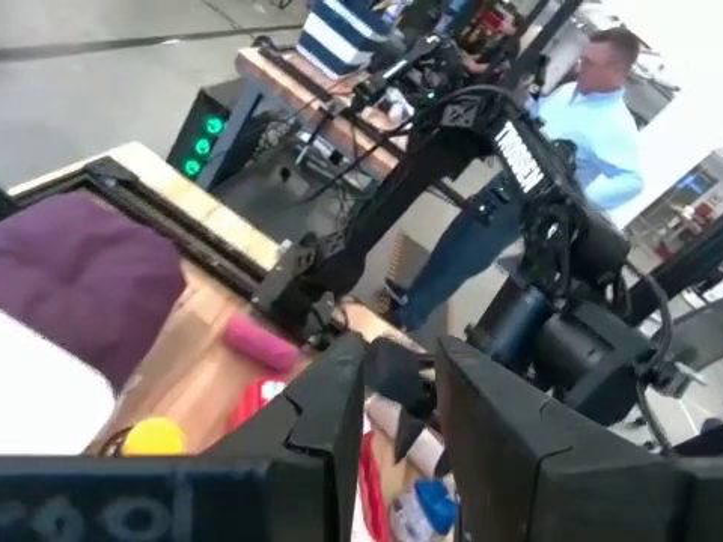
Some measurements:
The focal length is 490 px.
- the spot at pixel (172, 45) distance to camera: 11 ft
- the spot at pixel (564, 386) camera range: 1 ft
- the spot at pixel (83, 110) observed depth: 8 ft
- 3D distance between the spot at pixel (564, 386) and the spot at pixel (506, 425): 1 ft
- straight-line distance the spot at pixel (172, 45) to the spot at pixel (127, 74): 3 ft
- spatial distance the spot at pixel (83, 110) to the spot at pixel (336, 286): 7 ft
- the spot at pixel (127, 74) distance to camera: 9 ft
